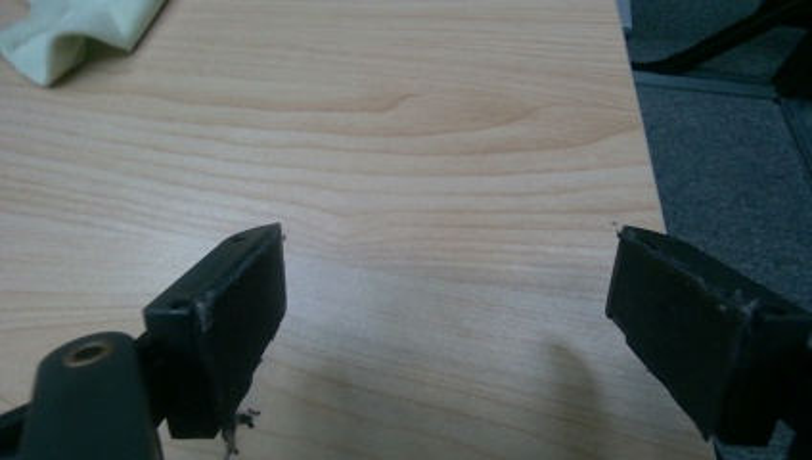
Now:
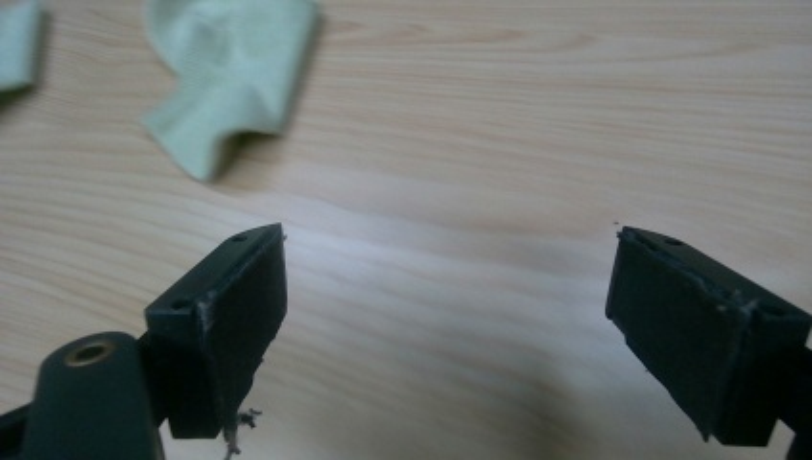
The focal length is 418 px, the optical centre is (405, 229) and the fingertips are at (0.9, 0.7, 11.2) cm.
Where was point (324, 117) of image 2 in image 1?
[178, 41]
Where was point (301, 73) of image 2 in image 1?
[161, 10]
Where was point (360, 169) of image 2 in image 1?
[202, 76]
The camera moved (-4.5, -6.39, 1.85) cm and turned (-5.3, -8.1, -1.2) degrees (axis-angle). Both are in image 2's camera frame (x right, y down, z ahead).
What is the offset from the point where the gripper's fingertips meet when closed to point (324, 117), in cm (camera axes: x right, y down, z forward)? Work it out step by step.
In image 1: (178, 41)
Lens distortion: small
Without the rotation = (178, 41) rotated by (5.3, 8.1, 1.2) degrees = (245, 2)
Parallax in y = 2 - 117 = -115 px
Pixels from centre = 2 - 229 = -227 px
Depth = (focal length · move down - pixels from centre · move ahead) / parallax = (418 · (-6.39) - (-227) · 1.85) / (-115) = (-2671.02 - (-419.95)) / (-115) = -2251.07 / (-115) = 19.6 cm
Right of the camera = (x - centre x) · depth / focal length = (324 - 405) · 19.6 / 418 = -3.8 cm
Down from the camera = (y - centre y) · depth / focal length = (117 - 229) · 19.6 / 418 = -5.3 cm
From the fingertips = (right, down, depth) - fingertips = (-3.8, -5.3, 19.6) - (0.9, 0.7, 11.2) = (-4.7, -6.0, 8.4) cm
Between the fingers? no
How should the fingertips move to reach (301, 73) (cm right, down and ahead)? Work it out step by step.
In image 1: (161, 10)
Lens distortion: small
Without the rotation = (161, 10) rotated by (5.3, 8.1, 1.2) degrees = (229, -29)
Parallax in y = -29 - 73 = -102 px
Pixels from centre = -29 - 229 = -258 px
Depth = (focal length · move down - pixels from centre · move ahead) / parallax = (418 · (-6.39) - (-258) · 1.85) / (-102) = (-2671.02 - (-477.3)) / (-102) = -2193.72 / (-102) = 21.5 cm
Right of the camera = (x - centre x) · depth / focal length = (301 - 405) · 21.5 / 418 = -5.3 cm
Down from the camera = (y - centre y) · depth / focal length = (73 - 229) · 21.5 / 418 = -8.0 cm
From the fingertips = (right, down, depth) - fingertips = (-5.3, -8.0, 21.5) - (0.9, 0.7, 11.2) = (-6.2, -8.7, 10.3) cm
Between the fingers? no
